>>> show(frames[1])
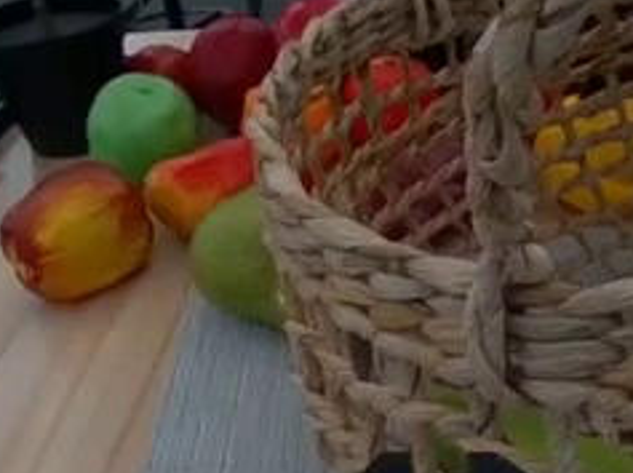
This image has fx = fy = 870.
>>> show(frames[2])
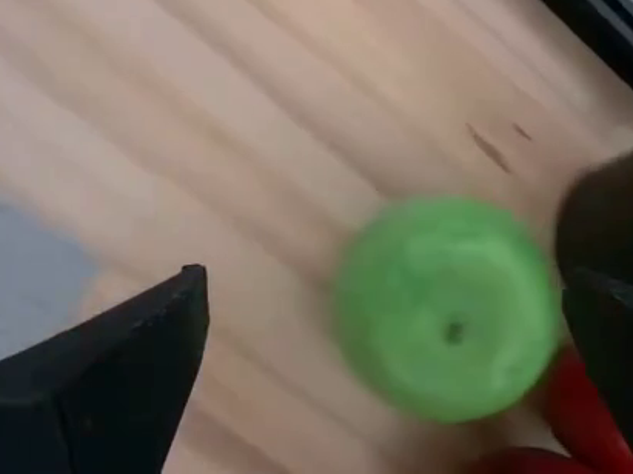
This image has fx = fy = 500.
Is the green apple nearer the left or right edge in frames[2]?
right
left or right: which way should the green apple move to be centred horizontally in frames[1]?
right
